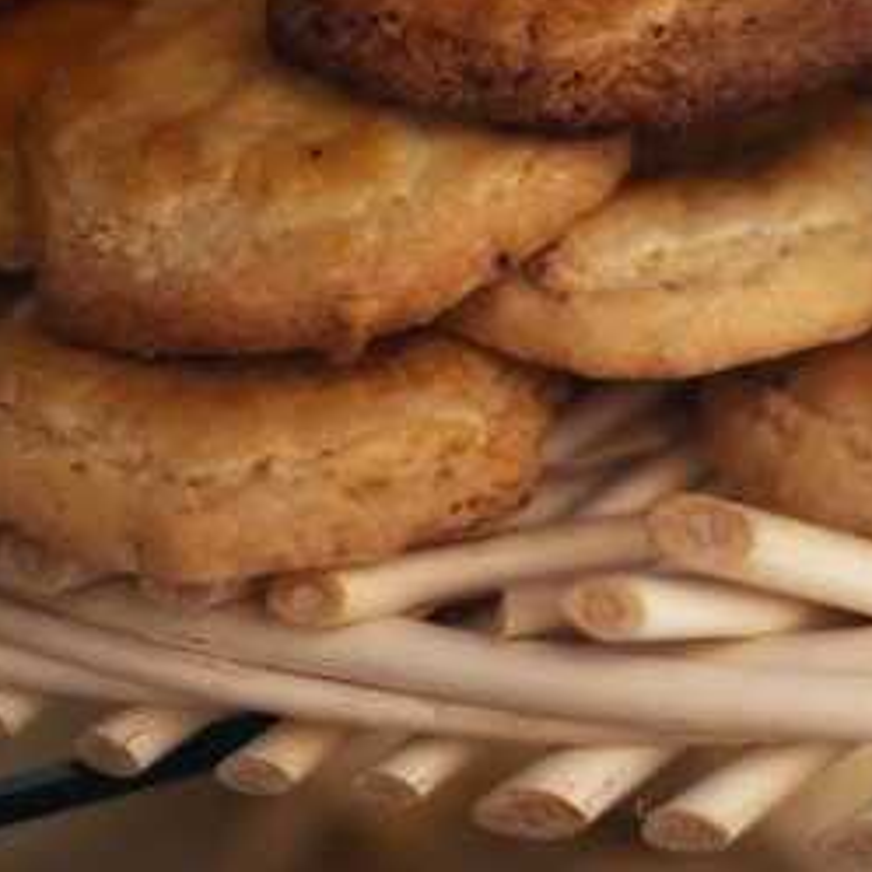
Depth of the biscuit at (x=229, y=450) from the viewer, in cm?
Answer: Somewhere near 32.0 cm.
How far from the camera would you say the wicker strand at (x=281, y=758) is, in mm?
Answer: That's 321 mm.
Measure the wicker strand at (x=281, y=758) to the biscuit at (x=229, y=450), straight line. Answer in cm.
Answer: It comes to 3.0 cm.
